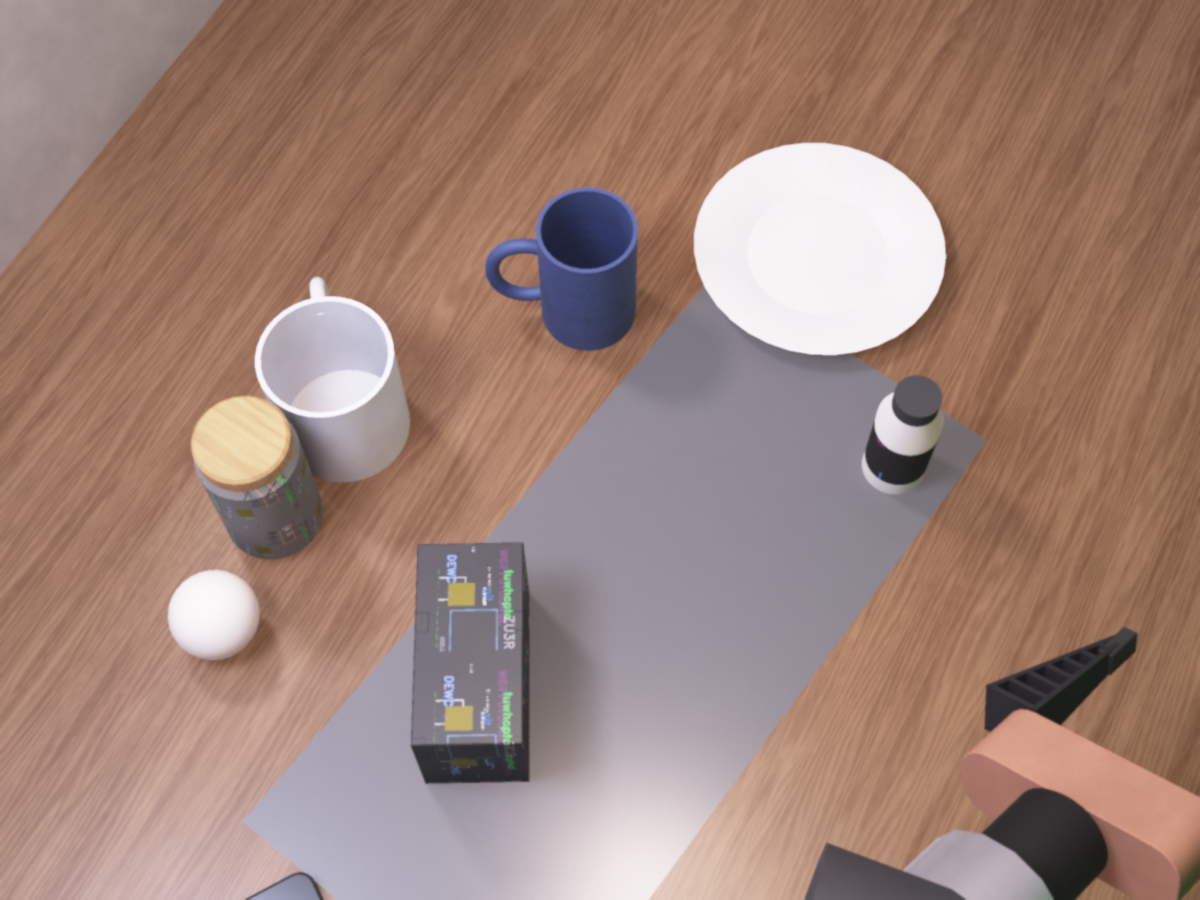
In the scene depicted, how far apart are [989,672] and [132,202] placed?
0.700 meters

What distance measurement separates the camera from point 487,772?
100.1cm

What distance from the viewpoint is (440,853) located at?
1004 millimetres

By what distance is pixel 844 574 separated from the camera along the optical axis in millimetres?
1083

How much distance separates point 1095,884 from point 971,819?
8.1 centimetres

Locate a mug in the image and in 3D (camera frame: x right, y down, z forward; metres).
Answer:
(334, 375), at (-0.186, -0.052, 1.147)

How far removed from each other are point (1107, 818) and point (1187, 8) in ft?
2.487

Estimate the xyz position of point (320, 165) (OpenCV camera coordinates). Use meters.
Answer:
(-0.210, -0.214, 1.231)

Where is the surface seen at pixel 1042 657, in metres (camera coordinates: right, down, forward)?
(0.285, 0.134, 1.058)

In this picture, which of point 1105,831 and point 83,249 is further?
point 83,249

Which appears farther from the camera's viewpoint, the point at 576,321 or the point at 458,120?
the point at 458,120

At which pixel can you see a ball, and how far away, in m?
(213, 615), 1.015 m

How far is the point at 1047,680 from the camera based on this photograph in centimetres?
88.9

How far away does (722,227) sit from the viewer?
1.190 m

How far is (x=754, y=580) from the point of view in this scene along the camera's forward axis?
1082 millimetres

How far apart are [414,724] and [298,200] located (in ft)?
1.477

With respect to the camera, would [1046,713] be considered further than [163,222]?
No

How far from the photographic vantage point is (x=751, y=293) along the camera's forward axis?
1169mm

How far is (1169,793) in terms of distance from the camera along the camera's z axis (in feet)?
2.633
